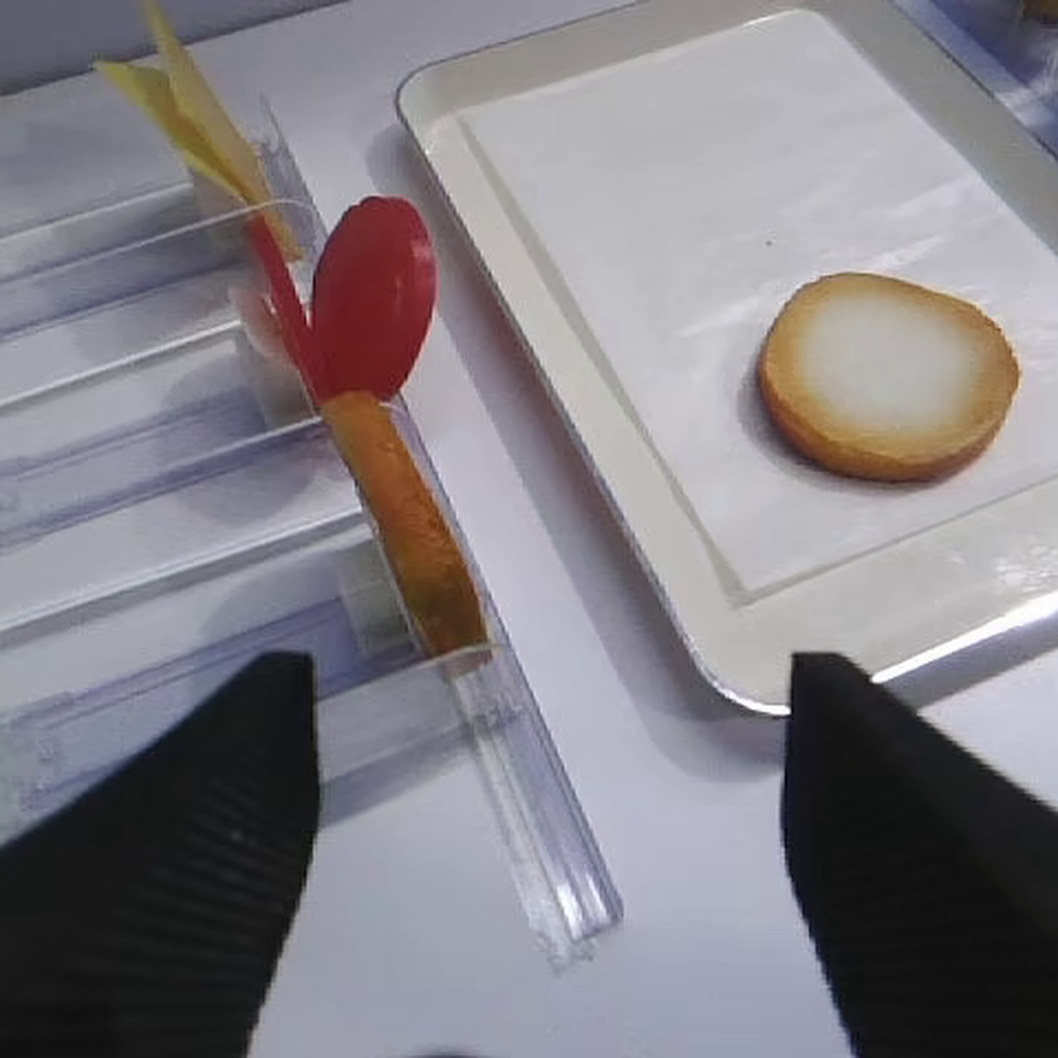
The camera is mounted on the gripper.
Input: how wide would u say the brown bun located at (887,375) is
Options: 352 millimeters | 94 millimeters | 182 millimeters | 681 millimeters
Output: 94 millimeters
Input: Tell me the distance from the viewpoint to the brown bun located at (887,375).
Options: 728 millimeters | 426 millimeters | 146 millimeters | 249 millimeters
Output: 426 millimeters
